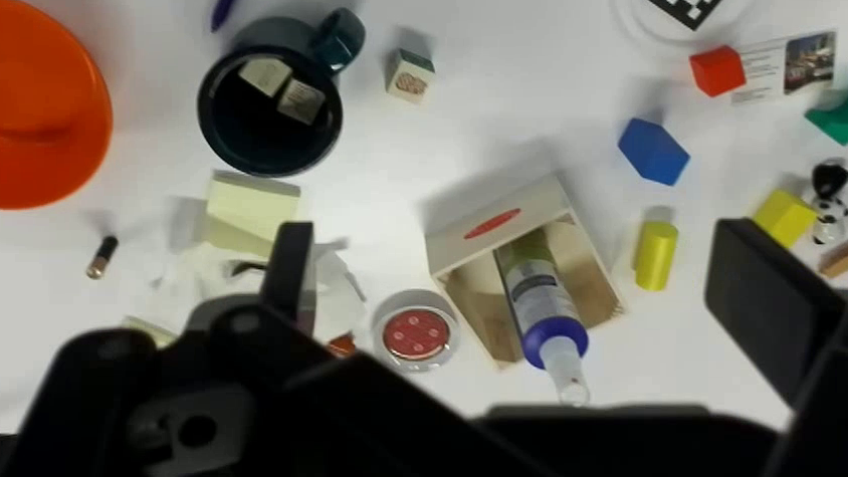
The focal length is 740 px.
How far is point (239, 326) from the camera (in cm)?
11.2
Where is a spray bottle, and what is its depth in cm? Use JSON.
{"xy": [543, 294], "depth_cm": 59.1}
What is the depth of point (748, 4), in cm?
59.1
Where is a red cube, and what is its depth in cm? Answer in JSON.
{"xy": [717, 70], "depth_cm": 58.7}
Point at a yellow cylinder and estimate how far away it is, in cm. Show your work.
Pixel: (654, 256)
Opposite edges: (647, 290), (661, 220)
Span in the image = sqrt((661 - 647)**2 + (290 - 220)**2) = 71 px
Actual span ~ 6.9 cm
Depth = focal length * actual span / span in the image = 740 * 6.9 / 71 = 71.9 cm
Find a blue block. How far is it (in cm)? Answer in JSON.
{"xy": [654, 151], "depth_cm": 59.9}
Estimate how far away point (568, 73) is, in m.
0.617
